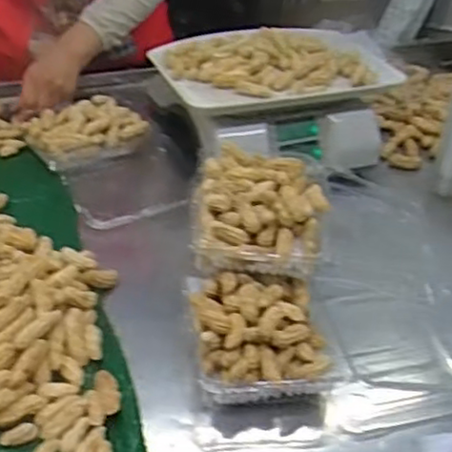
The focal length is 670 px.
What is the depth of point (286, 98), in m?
0.893
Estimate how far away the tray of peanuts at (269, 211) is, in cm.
67.5
